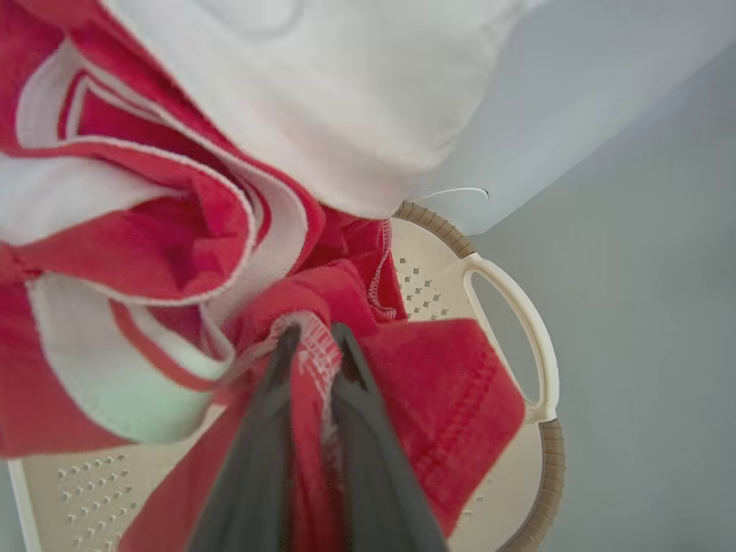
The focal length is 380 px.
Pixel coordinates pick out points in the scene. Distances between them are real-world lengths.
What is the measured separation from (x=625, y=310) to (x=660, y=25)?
1.215ft

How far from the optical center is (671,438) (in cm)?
42.5

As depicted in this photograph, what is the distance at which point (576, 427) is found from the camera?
1.293 feet

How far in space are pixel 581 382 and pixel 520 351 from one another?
0.239ft

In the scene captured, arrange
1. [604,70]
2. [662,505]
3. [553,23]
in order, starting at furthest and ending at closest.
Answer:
[662,505]
[604,70]
[553,23]

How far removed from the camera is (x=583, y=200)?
49.3cm

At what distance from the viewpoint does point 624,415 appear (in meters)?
0.42

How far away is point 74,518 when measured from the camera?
0.18 m

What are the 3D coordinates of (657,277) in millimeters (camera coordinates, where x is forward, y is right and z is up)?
(490, 349, -2)

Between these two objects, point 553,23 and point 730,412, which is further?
point 730,412

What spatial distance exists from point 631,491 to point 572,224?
0.935 ft

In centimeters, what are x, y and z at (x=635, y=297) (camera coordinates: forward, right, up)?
(46.9, 30.9, -2.5)

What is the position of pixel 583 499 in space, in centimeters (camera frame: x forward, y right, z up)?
(37.4, 20.0, -20.9)

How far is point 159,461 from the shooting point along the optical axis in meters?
0.25

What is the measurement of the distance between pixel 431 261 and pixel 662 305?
0.38 m

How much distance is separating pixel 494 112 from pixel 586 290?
332mm

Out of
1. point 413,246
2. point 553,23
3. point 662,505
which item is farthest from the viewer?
point 662,505

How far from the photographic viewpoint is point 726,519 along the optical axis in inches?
16.52

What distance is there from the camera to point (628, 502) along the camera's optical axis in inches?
15.26

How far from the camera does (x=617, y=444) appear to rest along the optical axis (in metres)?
0.40

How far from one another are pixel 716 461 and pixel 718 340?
0.14 meters

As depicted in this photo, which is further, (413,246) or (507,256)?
(507,256)

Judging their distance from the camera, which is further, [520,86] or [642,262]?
[642,262]
